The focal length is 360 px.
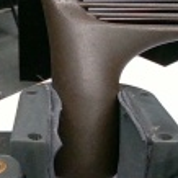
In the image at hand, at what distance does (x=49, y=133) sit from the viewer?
0.277 ft

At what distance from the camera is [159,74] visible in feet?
1.490

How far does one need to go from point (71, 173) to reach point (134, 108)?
0.085 ft

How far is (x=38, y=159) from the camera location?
0.253 feet

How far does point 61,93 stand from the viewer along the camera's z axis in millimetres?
102

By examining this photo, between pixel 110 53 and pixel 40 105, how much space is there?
0.025 metres

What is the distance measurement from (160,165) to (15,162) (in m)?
0.032

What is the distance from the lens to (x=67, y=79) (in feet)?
0.331

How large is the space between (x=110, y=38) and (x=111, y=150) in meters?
0.032

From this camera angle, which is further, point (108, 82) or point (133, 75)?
point (133, 75)

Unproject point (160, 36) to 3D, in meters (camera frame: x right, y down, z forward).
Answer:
(0.021, -0.015, 0.106)

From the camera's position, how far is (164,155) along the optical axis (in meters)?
0.080

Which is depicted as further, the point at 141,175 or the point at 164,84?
the point at 164,84

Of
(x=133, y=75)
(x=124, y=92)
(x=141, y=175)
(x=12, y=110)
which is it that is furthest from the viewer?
(x=133, y=75)

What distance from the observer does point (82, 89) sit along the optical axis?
10.0cm

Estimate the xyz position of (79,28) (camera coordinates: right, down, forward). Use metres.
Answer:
(-0.003, -0.017, 0.100)

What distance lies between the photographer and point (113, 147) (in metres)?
0.103
